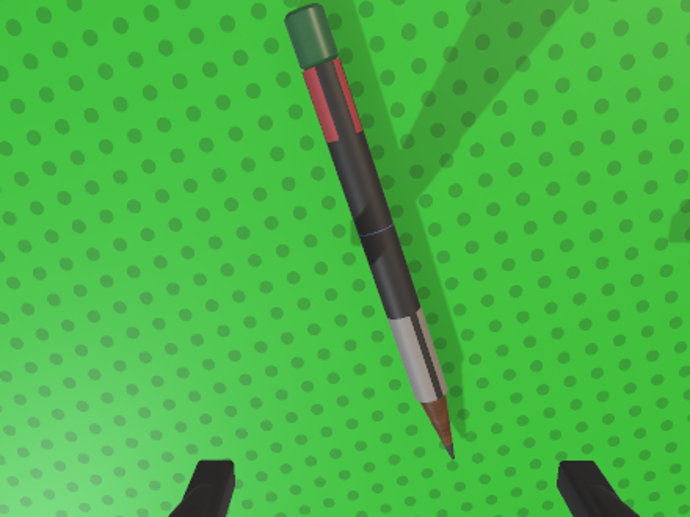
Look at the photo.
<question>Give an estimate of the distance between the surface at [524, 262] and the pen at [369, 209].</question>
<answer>0.049 m</answer>
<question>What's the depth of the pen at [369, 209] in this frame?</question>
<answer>0.161 m</answer>
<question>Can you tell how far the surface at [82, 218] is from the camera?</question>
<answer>0.171 m</answer>
